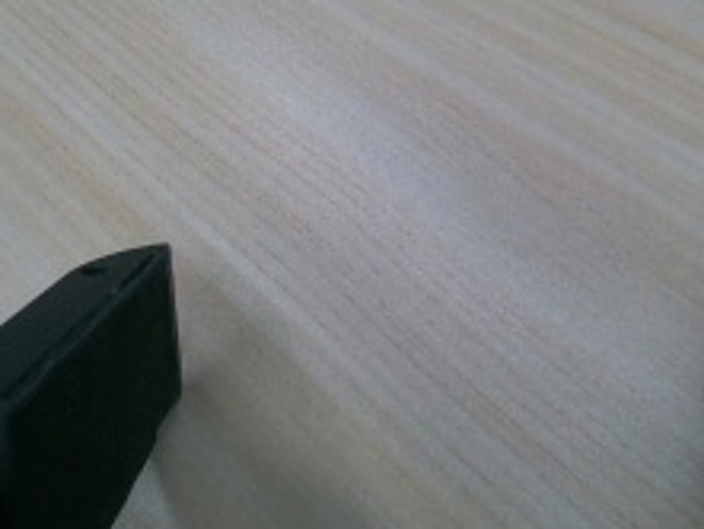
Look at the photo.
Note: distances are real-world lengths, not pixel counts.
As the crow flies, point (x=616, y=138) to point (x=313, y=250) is 5.6 cm.
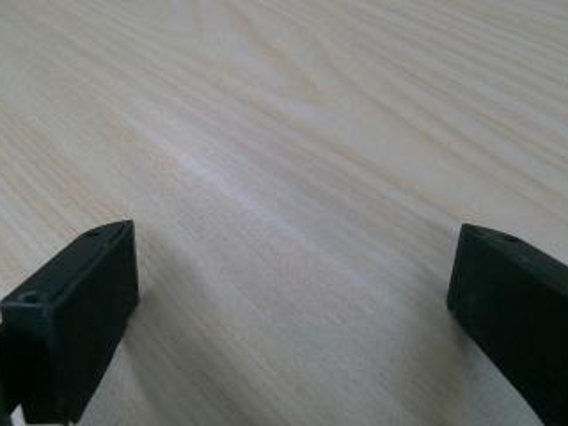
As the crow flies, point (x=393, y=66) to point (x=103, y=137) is 10.8 cm.
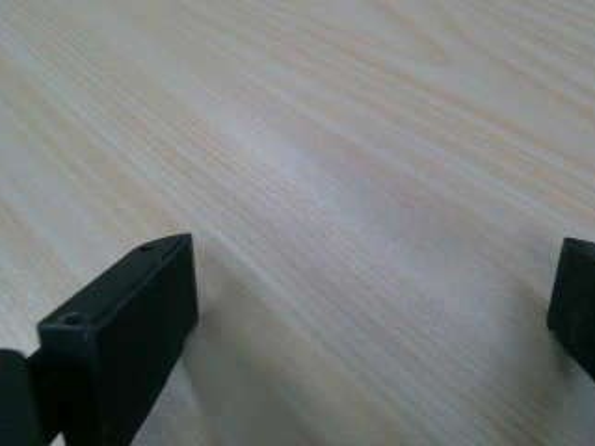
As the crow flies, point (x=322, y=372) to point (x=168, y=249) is 4.6 cm.
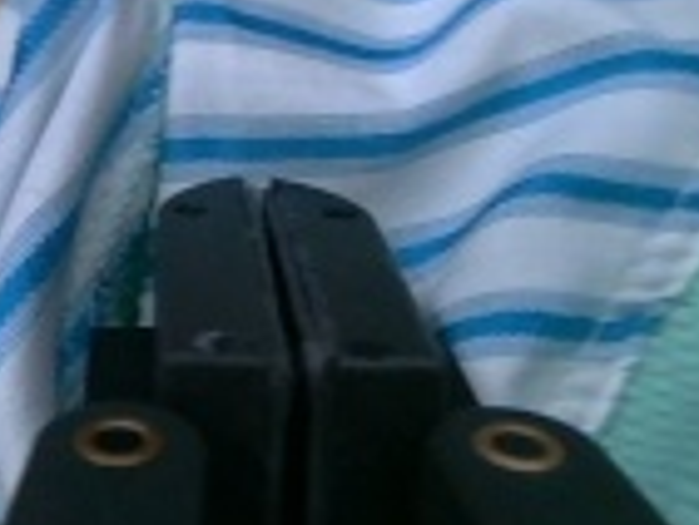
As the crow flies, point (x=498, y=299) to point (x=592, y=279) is 0.9 cm.
